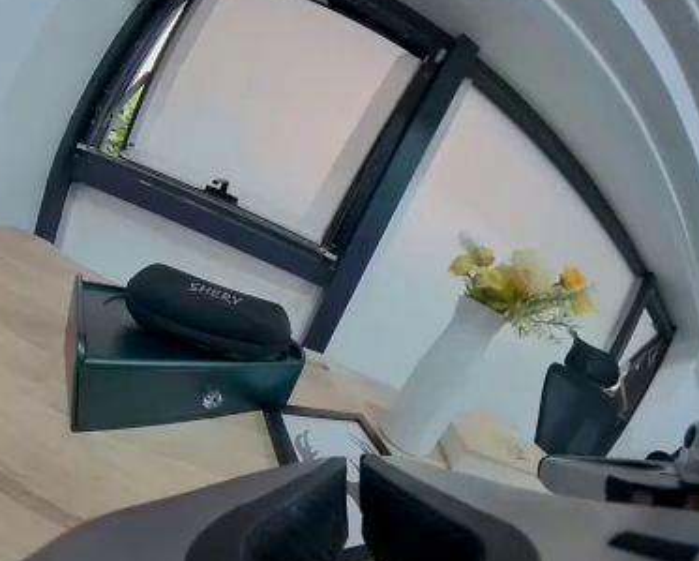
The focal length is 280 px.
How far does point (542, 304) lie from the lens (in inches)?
12.04

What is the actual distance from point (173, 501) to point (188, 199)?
812 millimetres

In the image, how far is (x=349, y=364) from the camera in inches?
36.27

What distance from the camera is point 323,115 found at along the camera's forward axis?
2.836 ft

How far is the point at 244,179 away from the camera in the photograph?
2.899 ft

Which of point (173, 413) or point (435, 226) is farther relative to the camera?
point (435, 226)

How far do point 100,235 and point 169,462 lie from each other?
840mm

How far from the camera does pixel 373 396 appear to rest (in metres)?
0.483

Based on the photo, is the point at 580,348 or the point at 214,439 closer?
the point at 214,439

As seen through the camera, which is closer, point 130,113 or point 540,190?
point 130,113

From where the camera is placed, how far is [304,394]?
38.7 cm

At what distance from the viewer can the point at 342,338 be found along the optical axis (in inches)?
35.52

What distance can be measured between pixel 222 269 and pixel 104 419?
2.185 ft

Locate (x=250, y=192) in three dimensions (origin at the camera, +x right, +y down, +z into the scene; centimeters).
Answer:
(-32.1, -29.2, 89.7)

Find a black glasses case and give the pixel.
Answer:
(208, 314)

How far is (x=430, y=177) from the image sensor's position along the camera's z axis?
91.0 centimetres

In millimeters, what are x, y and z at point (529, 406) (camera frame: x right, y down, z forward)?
(927, 618, 1195)

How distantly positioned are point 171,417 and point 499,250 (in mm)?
1112
